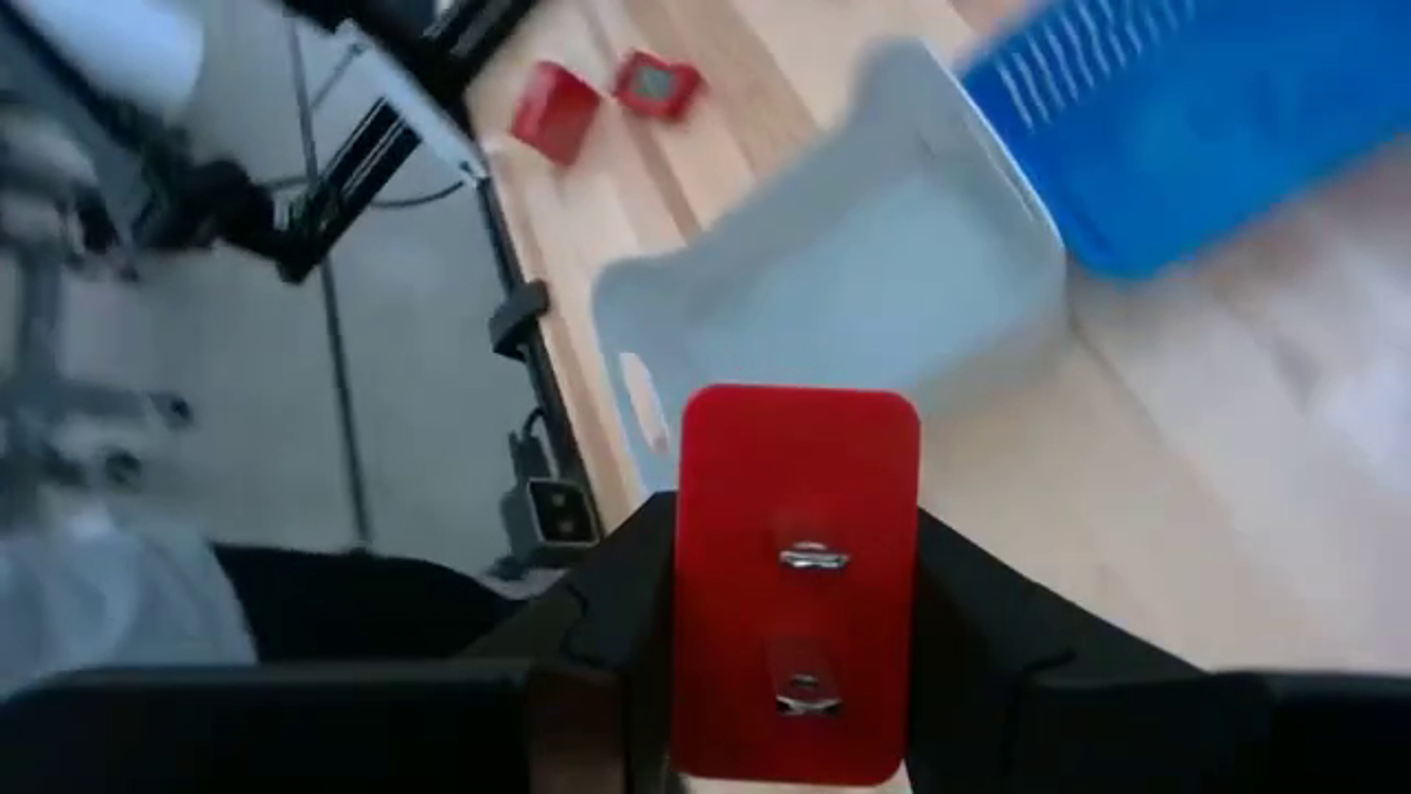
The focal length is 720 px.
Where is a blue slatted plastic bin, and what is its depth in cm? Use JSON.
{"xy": [1178, 109], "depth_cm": 30.2}
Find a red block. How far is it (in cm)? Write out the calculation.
Pixel: (561, 100)
Edges: (538, 150), (572, 73)
Span in the image = sqrt((572 - 538)^2 + (150 - 73)^2) = 84 px
Real span: about 5.9 cm
Distance = focal length * real span / span in the image = 720 * 5.9 / 84 = 50.6 cm
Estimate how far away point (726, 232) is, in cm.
37.3
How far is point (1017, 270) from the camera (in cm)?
32.2
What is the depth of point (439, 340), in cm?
219.0
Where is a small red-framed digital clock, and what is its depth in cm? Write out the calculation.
Pixel: (658, 84)
Edges: (648, 115), (664, 60)
Span in the image = sqrt((664 - 648)^2 + (115 - 60)^2) = 57 px
Real span: about 3.9 cm
Distance = focal length * real span / span in the image = 720 * 3.9 / 57 = 49.3 cm
